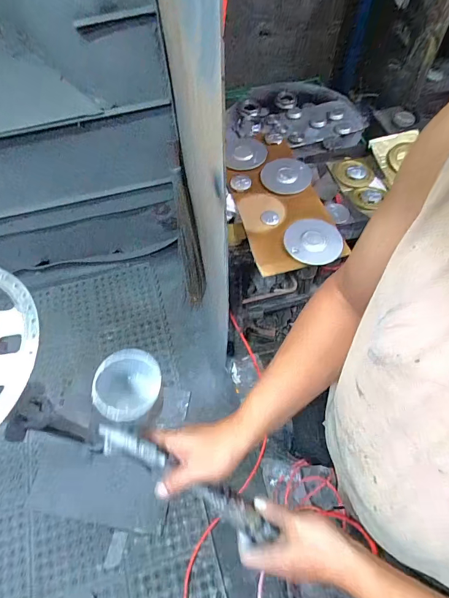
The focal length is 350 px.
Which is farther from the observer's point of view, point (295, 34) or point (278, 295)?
point (295, 34)

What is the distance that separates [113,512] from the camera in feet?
4.065

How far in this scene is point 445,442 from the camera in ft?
0.860

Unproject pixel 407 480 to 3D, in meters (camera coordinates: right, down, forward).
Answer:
(0.159, 0.158, 0.307)

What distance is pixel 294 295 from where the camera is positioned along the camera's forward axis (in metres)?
1.180

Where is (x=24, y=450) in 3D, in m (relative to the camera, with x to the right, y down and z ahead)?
(-0.754, 0.571, 1.334)

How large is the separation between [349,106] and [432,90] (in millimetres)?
462

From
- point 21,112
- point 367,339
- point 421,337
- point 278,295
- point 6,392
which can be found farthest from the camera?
point 21,112

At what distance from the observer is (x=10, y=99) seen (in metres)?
1.287

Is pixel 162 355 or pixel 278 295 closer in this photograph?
pixel 278 295

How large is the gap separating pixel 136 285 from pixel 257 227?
34.96 inches

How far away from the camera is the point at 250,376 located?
4.797 ft

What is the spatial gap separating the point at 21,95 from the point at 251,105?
886 millimetres

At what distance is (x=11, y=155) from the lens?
3.857 ft

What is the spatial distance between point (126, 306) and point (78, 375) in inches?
14.21

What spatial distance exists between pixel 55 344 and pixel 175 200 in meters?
0.805

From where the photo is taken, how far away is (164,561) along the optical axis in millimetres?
1161

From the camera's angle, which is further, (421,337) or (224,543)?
(224,543)

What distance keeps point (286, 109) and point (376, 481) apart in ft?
5.075

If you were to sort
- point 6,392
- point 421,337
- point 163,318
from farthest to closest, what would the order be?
point 163,318 → point 6,392 → point 421,337

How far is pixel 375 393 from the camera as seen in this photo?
319mm

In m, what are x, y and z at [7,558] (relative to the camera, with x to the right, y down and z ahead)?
(-0.733, 0.876, 1.191)

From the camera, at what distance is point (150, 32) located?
921 mm
